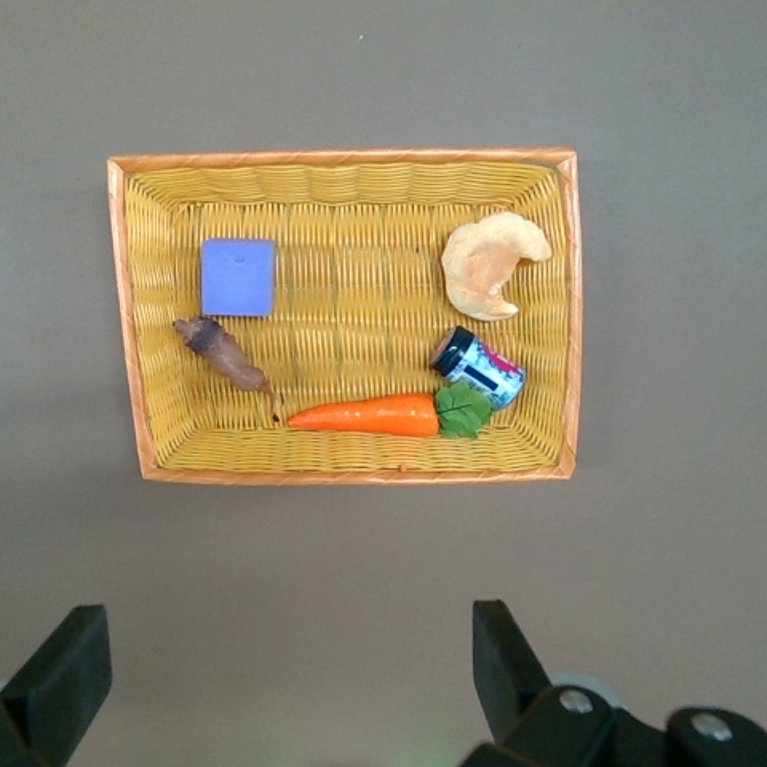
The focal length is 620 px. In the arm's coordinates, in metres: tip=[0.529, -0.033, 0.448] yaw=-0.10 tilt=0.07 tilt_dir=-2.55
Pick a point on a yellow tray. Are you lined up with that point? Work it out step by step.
Yellow tray: pixel (349, 179)
Where the gripper would land: (342, 375)
Offset right in the image ≈ 0.009 m
Offset up in the image ≈ 0.176 m
Image right, in the arm's axes = (cos(yaw), sin(yaw)) = (cos(-0.10), sin(-0.10)) = (0.995, -0.100)
Image up, in the arm's axes = (-sin(yaw), cos(yaw)) = (0.100, 0.995)
Move = offset right × image right + offset up × image up = 0.009 × (0.995, -0.100) + 0.176 × (0.100, 0.995) = (0.027, 0.174) m
Target = tip + move = (0.529, -0.033) + (0.027, 0.174) = (0.556, 0.141) m
Distance to move = √(0.027² + 0.174²) = 0.176 m
Lined up (within 0.02 m)? 0.176 ≥ 0.02, so no
